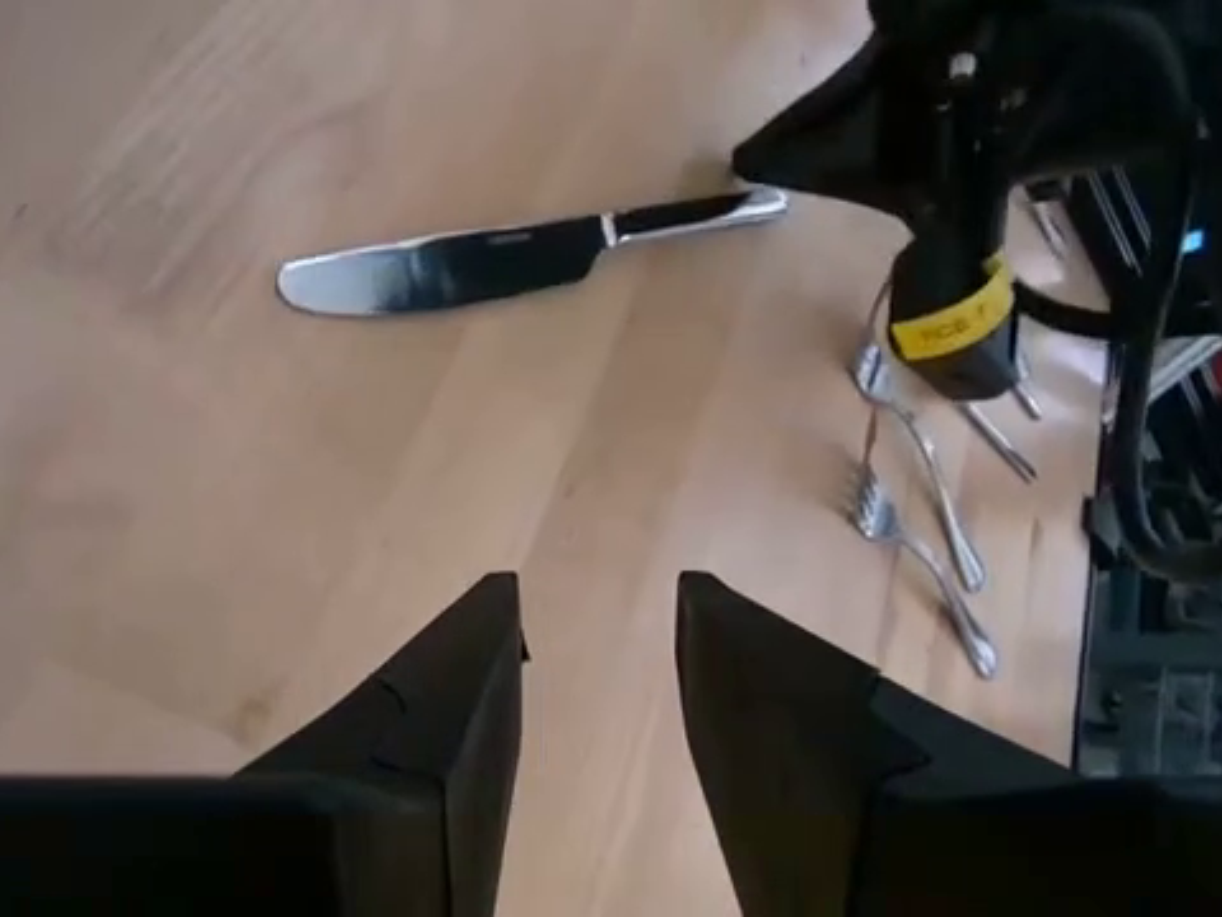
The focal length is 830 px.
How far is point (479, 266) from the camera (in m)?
0.228
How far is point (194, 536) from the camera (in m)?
0.170
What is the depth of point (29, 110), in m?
0.159
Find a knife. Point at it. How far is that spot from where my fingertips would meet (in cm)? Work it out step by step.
Where the fingertips would meet: pixel (602, 611), depth ~ 11.0 cm
Knife: pixel (459, 268), depth ~ 22.3 cm
Ahead = object depth - fingertip depth = 22.3 - 11.0 = 11.3 cm
Right of the fingertips ~ -2.8 cm
Down from the fingertips ~ -7.3 cm
Total distance = sqrt(ahead**2 + right**2 + down**2) = sqrt(11.3**2 + (-2.8)**2 + (-7.3)**2) = 13.7 cm
